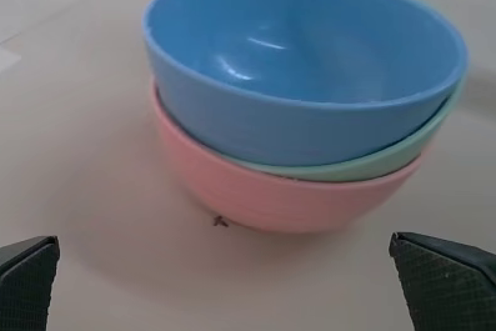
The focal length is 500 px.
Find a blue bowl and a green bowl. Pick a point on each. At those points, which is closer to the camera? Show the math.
Blue bowl: pixel (282, 68), depth ≈ 27.5 cm
Green bowl: pixel (390, 159), depth ≈ 18.5 cm
Comparison: 18.5 < 27.5
Closer: green bowl
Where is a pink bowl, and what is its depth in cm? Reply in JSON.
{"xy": [260, 200], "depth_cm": 19.7}
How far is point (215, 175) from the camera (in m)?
0.200
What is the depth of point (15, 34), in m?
0.383
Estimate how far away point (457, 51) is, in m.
0.203
